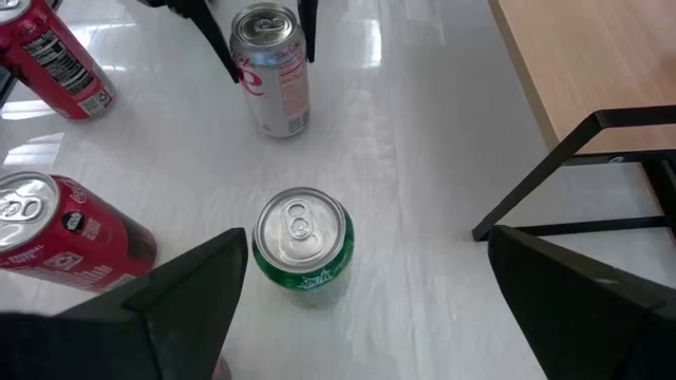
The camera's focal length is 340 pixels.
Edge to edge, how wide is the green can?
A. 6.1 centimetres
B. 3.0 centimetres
A. 6.1 centimetres
